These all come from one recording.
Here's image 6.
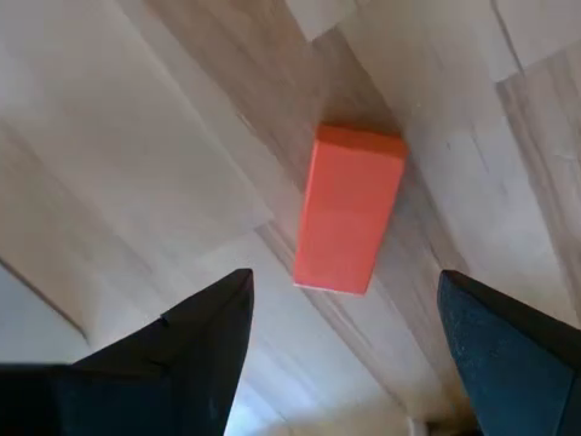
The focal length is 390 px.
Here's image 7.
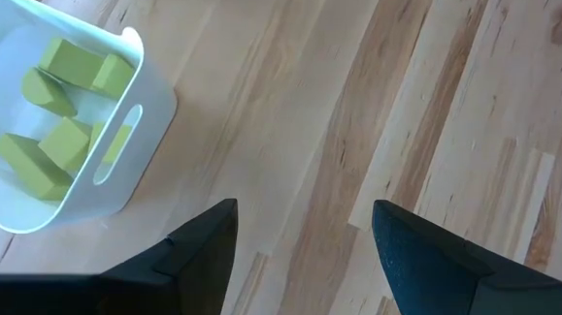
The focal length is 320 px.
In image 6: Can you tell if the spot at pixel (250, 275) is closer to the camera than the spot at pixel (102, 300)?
Yep.
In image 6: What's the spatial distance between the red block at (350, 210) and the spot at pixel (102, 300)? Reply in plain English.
Approximately 132 millimeters.
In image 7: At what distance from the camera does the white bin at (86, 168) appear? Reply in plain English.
About 182 millimeters.
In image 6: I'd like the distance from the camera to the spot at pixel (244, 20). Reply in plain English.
The spot at pixel (244, 20) sits about 121 millimeters away.
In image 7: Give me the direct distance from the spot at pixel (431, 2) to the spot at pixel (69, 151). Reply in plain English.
approx 322 millimeters
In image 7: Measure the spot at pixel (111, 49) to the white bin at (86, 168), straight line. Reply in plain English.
Roughly 115 millimeters in a straight line.
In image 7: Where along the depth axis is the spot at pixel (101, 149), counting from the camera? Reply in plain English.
Somewhere near 187 millimeters.
